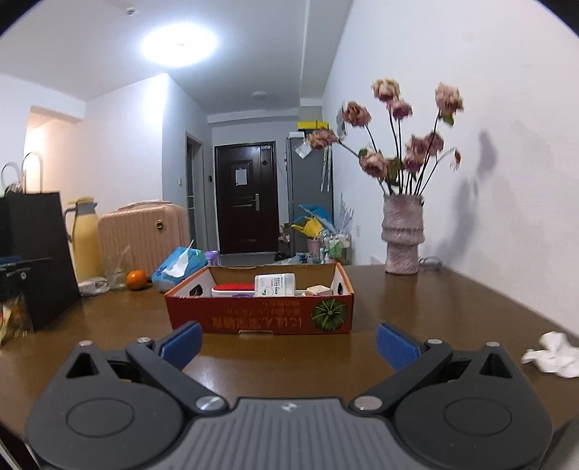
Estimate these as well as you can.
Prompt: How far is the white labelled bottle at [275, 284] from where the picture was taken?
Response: 0.55 m.

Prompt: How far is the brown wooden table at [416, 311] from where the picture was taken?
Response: 0.50 m.

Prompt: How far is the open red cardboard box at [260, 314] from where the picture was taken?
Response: 0.43 m.

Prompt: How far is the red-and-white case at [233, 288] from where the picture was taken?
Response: 0.60 m.

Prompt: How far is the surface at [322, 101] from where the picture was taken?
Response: 3.36 m.

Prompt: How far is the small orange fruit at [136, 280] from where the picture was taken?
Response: 0.69 m.

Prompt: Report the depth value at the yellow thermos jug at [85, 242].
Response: 0.74 m.

